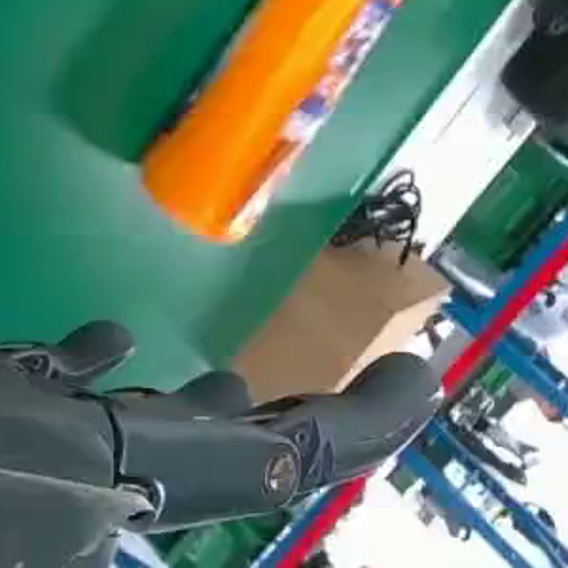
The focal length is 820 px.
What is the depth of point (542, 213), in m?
2.19
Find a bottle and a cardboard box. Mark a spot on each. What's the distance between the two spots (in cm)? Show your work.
Bottle: at (214, 169), depth ≈ 47.4 cm
Cardboard box: at (355, 311), depth ≈ 84.6 cm
Gap in the image plane ≈ 19.8 cm
Depth gap = 84.6 − 47.4 = 37.2 cm
Straight-line distance = √(gap in the image plane² + depth gap²) = √(19.8² + 37.2²) = 42.1 cm
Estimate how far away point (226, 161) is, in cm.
47.3
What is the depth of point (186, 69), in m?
0.48
